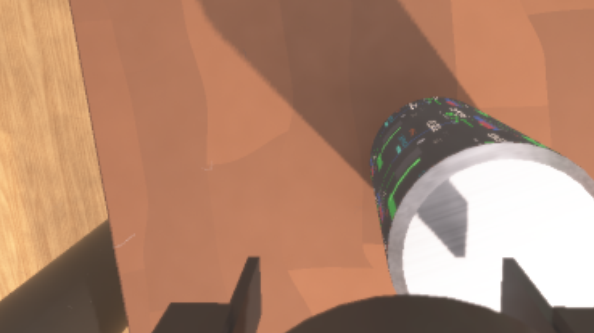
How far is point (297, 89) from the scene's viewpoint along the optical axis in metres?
0.265

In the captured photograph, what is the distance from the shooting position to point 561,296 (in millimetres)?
151

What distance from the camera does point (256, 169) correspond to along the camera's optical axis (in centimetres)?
27.7

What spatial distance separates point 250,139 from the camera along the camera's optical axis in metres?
0.274

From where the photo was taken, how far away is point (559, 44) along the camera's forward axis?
248 mm

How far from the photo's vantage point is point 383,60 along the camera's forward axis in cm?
25.8

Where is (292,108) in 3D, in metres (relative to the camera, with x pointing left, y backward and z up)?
(0.002, -0.268, 0.030)

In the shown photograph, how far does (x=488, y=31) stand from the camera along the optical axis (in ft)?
0.820

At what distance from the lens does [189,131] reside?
27.5 cm

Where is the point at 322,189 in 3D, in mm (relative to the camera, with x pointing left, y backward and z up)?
(-14, -277, -11)

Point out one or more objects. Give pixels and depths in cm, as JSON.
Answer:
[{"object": "can", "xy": [486, 208], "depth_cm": 14.7}]

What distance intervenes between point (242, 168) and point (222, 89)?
0.042 meters
